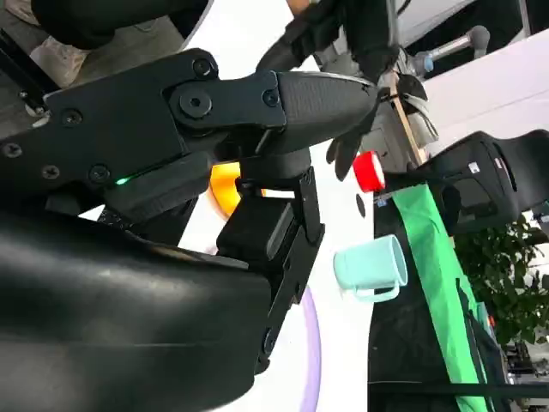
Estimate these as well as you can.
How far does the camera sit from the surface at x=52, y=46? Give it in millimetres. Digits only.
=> 844
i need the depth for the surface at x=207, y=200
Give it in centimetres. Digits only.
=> 31.3
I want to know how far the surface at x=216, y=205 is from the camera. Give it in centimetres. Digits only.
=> 32.2
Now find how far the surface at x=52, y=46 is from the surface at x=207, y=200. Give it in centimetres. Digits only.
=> 83.2
